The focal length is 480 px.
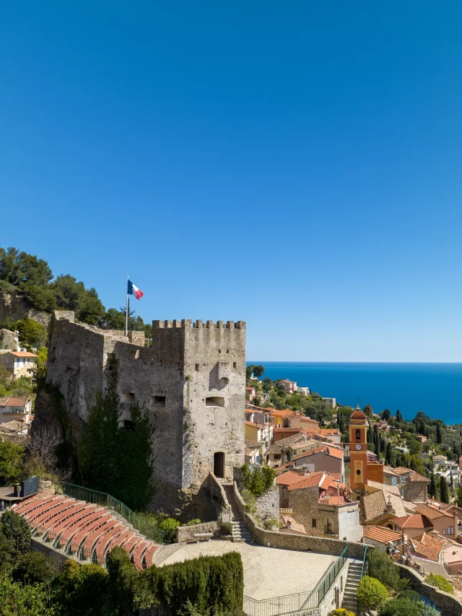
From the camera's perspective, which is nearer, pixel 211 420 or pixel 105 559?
pixel 105 559

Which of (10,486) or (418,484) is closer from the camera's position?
(10,486)

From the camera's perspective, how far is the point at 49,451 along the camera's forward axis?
30.2 m

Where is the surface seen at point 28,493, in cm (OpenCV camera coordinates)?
(-1001, 915, 2362)

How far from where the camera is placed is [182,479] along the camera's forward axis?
88.7 feet

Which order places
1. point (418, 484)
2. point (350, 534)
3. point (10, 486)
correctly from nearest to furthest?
point (10, 486) < point (350, 534) < point (418, 484)

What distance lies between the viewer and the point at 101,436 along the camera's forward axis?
28.7 meters

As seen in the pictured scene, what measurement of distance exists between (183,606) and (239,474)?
37.3 feet

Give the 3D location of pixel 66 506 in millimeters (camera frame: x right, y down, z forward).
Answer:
(-8116, 9793, 23625)

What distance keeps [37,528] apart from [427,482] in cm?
5041

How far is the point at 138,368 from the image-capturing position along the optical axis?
29125 mm

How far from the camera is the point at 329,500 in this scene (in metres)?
31.8

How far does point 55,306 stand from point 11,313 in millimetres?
6972

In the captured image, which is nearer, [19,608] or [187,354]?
[19,608]

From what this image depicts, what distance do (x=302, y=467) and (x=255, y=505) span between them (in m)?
19.5

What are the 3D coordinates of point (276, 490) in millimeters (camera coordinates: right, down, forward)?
(2520, 10181, 26703)

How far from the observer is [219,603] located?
16016 millimetres

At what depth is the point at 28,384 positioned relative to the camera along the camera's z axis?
60312 millimetres

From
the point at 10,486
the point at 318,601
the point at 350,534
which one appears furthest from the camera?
the point at 350,534

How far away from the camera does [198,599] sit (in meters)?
15.8

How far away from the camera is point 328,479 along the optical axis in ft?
125

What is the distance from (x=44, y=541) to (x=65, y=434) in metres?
12.3

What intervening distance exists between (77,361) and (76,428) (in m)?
4.50
